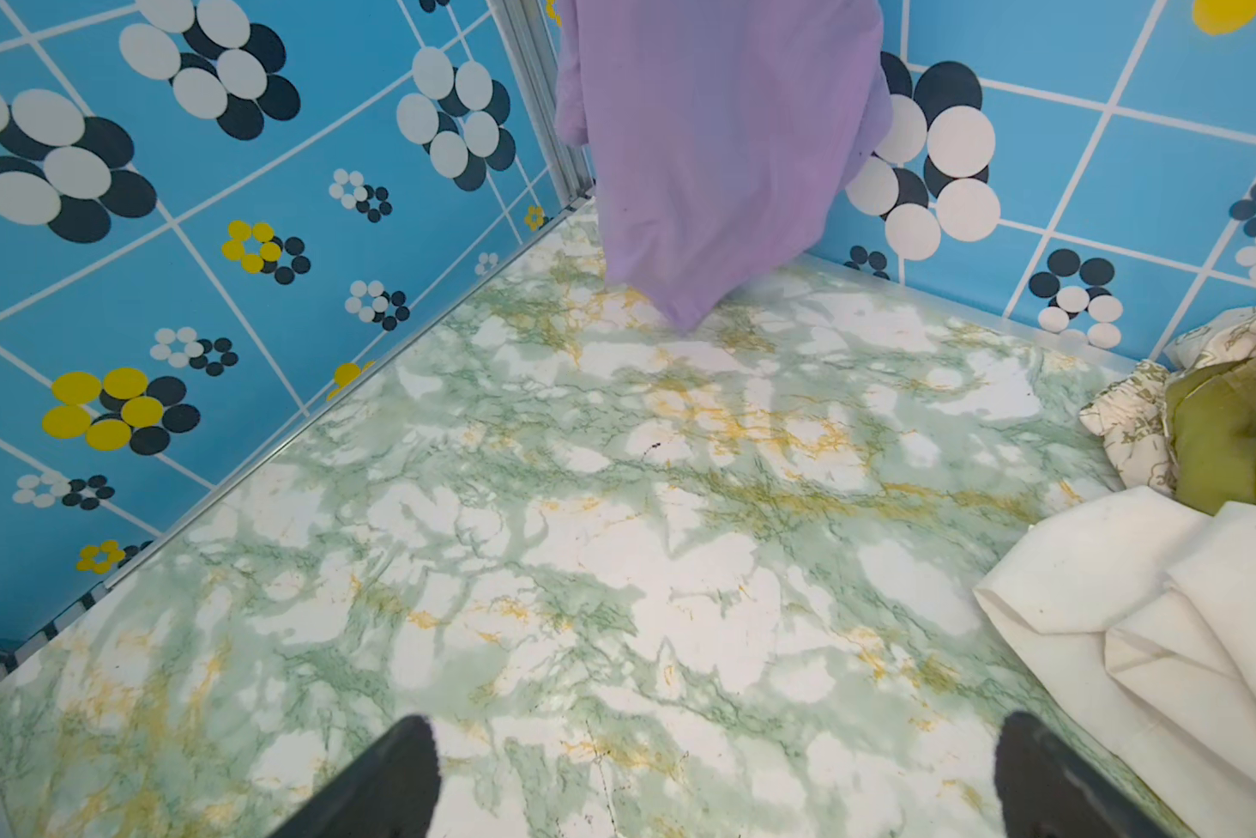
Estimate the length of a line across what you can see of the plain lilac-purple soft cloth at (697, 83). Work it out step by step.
True size ≈ 25.5 cm
Opposite edges: (558, 132), (881, 19)
Size in the image = √((881 − 558)² + (132 − 19)²) = 342 px
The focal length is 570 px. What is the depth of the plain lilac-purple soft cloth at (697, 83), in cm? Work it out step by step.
Depth = focal length × true size / size in the image = 570 × 25.5 / 342 = 42.5 cm
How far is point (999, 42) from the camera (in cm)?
41.7
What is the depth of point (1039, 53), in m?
0.41
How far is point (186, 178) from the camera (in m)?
0.49
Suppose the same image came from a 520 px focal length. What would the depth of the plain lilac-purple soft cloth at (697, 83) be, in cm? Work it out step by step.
Depth = focal length × true size / size in the image = 520 × 25.5 / 342 = 38.8 cm
